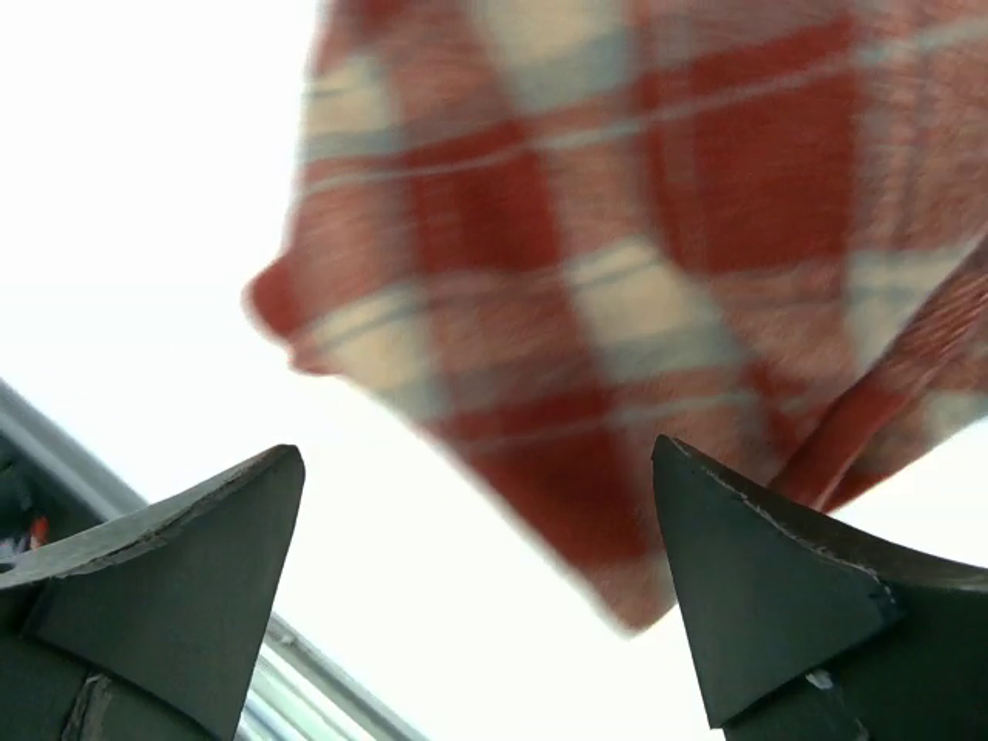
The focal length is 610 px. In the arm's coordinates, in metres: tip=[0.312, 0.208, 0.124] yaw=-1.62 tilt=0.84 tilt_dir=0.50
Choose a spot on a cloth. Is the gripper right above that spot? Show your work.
Cloth: at (763, 192)
Where the gripper would land: (574, 402)
Gap right in the picture ≈ 0.053 m
Gap up in the picture ≈ 0.064 m
Picture right, in the arm's axes = (cos(yaw), sin(yaw)) = (cos(-1.62), sin(-1.62)) = (-0.049, -0.999)
Picture up, in the arm's axes = (-sin(yaw), cos(yaw)) = (0.999, -0.049)
Move = gap right × picture right + gap up × picture up = 0.053 × (-0.049, -0.999) + 0.064 × (0.999, -0.049) = (0.061, -0.056) m
Goal = tip + move = (0.312, 0.208) + (0.061, -0.056) = (0.373, 0.152) m
Distance to move = √(0.061² + (-0.056)²) = 0.083 m
Lined up (within 0.02 m)? 0.083 ≥ 0.02, so no
